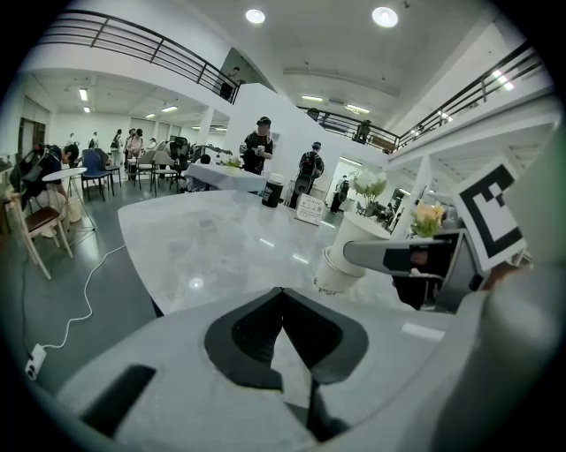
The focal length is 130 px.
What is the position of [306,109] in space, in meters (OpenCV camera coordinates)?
(0.928, -4.477, 4.333)

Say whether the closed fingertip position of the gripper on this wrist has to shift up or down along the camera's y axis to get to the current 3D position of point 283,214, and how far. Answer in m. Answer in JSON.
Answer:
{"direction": "up", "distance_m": 0.088}

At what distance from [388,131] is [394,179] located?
184.6 centimetres

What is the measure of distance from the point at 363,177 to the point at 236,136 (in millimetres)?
4323

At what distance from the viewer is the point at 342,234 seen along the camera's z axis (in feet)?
0.534

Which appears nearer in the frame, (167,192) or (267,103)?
(167,192)

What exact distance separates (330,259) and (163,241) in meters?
0.314

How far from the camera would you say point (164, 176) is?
2.651 metres

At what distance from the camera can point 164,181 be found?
2.602m

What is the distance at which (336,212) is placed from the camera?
5035 millimetres

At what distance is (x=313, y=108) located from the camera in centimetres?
433.9

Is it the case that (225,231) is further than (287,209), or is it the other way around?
(287,209)

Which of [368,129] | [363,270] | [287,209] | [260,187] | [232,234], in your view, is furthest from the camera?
[368,129]

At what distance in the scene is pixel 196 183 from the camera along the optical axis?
4.578 feet

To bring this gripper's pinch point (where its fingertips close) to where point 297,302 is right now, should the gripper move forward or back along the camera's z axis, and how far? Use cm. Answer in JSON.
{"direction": "back", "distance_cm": 2.8}

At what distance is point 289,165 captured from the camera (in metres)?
3.486

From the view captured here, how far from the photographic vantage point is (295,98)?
4344 millimetres

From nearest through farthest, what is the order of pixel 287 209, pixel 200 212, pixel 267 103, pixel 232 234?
pixel 232 234
pixel 200 212
pixel 287 209
pixel 267 103

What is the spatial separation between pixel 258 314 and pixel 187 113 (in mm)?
5465

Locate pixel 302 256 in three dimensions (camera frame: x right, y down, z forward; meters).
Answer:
(0.049, 0.087, 0.335)

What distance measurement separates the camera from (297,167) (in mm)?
3466

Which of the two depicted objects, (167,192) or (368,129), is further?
(368,129)

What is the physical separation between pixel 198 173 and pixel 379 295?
1700 millimetres

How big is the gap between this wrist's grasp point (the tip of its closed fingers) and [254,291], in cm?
11.9

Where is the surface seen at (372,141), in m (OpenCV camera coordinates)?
(3.326, -3.012, 3.968)

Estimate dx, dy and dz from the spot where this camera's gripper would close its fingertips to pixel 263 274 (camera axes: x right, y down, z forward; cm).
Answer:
(-4.4, 4.4, 13.1)

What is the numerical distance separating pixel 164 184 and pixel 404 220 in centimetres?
543.1
